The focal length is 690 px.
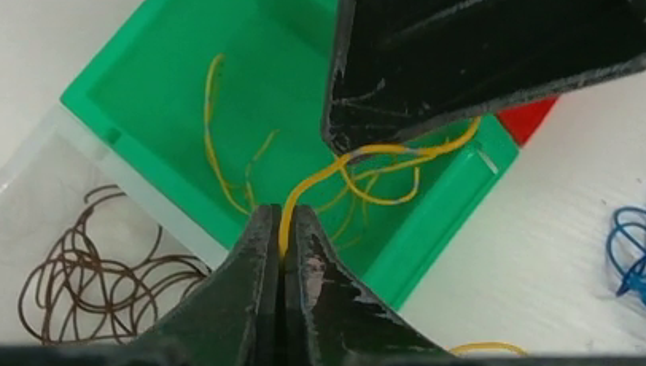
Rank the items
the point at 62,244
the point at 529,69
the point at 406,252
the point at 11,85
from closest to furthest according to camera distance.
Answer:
1. the point at 529,69
2. the point at 406,252
3. the point at 62,244
4. the point at 11,85

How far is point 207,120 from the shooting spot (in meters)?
0.384

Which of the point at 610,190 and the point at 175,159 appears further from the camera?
the point at 175,159

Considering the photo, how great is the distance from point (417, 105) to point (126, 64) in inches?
8.23

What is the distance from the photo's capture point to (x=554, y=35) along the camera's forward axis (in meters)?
0.133

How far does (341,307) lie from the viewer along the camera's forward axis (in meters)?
0.090

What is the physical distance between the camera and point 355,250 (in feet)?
1.185

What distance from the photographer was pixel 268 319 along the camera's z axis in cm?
8.7

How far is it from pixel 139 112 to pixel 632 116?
256 millimetres

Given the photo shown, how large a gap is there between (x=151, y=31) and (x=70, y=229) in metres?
0.127

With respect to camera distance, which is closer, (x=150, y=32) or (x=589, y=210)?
(x=150, y=32)

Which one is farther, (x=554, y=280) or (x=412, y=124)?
(x=554, y=280)

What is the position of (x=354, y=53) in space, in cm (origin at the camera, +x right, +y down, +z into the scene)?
(0.7, -2.8, 14.9)

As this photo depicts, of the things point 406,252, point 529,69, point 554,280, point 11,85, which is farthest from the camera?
point 11,85

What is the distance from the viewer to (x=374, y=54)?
0.487 ft

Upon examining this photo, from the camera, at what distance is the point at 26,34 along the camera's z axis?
414 millimetres

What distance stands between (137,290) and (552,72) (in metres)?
0.289

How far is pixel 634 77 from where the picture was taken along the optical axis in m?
0.362

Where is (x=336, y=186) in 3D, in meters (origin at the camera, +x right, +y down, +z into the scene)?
(0.007, 0.002, 0.370)

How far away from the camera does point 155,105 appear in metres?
0.366

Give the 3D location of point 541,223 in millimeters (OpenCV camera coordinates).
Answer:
(110, 20, 355)

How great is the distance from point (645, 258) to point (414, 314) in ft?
0.373
